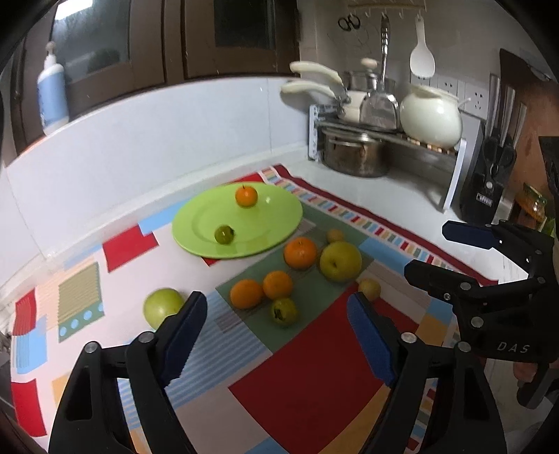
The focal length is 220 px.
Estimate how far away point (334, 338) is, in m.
0.195
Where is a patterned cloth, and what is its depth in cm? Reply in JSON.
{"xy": [251, 388], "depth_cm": 15.8}
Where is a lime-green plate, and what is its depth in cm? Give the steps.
Position in the image: (261, 226)
Opposite edges: (172, 233), (301, 207)
Span in pixels = √((301 − 172)² + (233 − 207)²) = 132 px
Real span ≈ 21.6 cm
Distance from the camera = focal length × real span / span in pixels = 220 × 21.6 / 132 = 36.0 cm
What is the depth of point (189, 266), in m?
0.283
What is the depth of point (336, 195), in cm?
42.7
